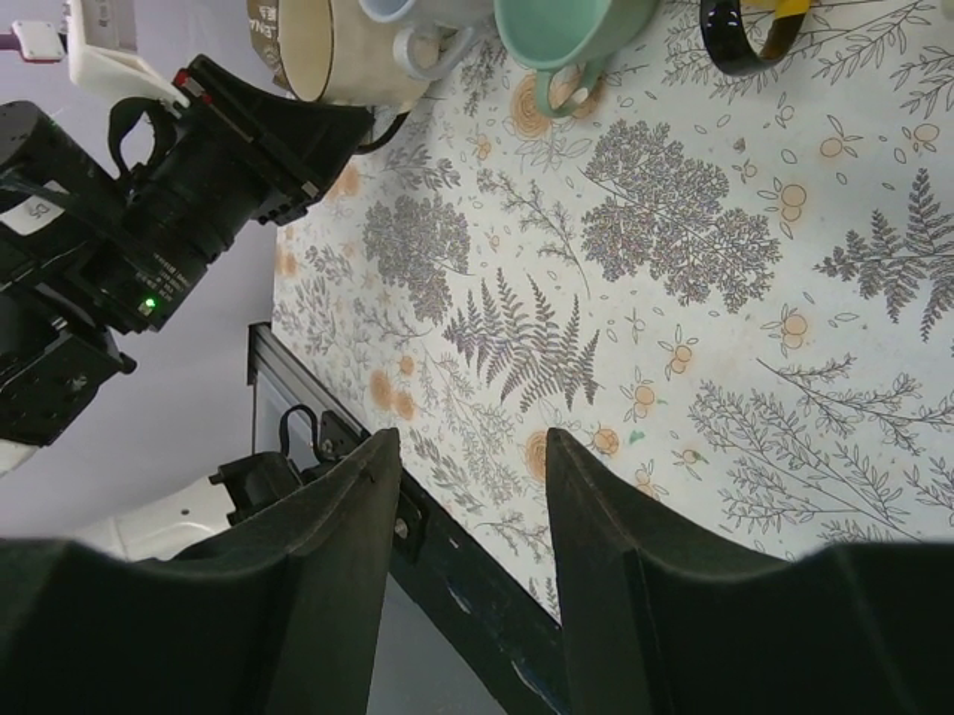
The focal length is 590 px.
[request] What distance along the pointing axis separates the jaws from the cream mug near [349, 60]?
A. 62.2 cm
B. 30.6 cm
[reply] B
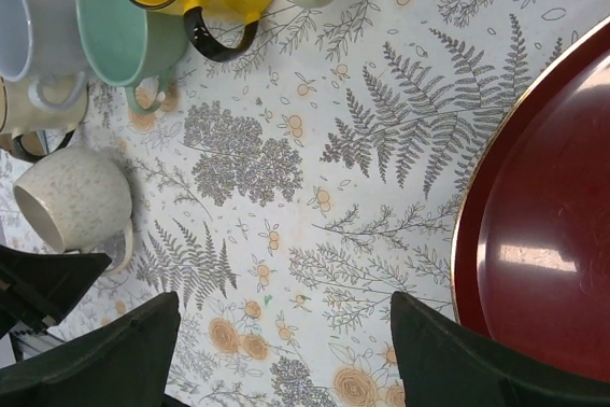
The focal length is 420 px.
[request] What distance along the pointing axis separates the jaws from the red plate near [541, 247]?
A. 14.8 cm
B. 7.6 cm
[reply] B
